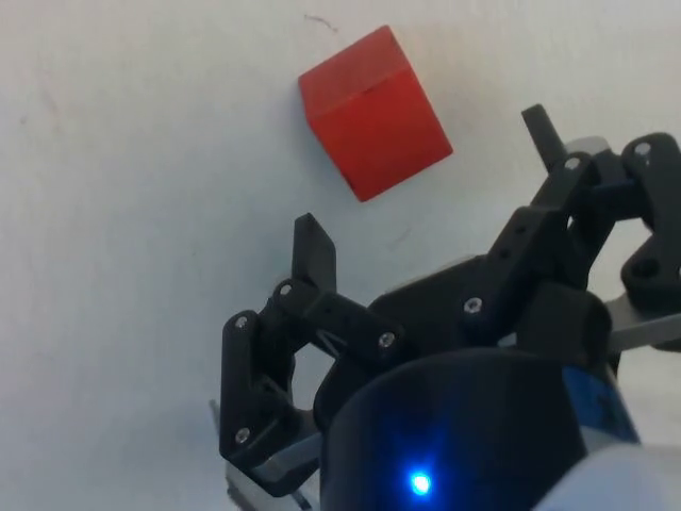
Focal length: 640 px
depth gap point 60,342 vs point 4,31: 11 cm.
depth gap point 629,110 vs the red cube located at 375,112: 8 cm.
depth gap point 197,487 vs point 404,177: 20 cm.
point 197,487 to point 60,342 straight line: 17 cm.
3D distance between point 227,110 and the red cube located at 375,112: 8 cm.
